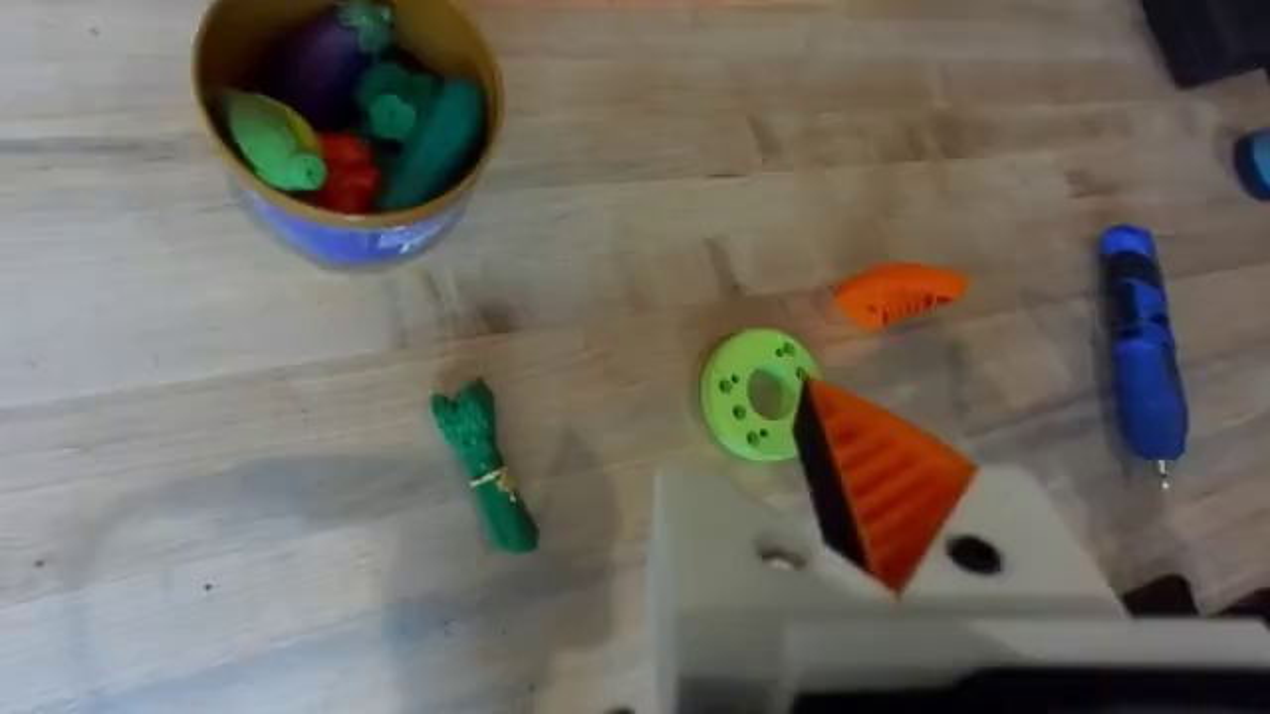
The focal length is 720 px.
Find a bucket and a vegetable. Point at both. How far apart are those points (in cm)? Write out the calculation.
Bucket: pixel (358, 237), depth ~ 35.1 cm
Vegetable: pixel (487, 471), depth ~ 40.6 cm
Offset across the image ~ 13.2 cm
Depth offset = 40.6 - 35.1 = 5.5 cm
Total distance = sqrt(offset across the image**2 + depth offset**2) = sqrt(13.2**2 + 5.5**2) = 14.3 cm
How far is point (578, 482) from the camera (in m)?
0.443
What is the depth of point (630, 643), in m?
0.436
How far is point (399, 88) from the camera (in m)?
0.384
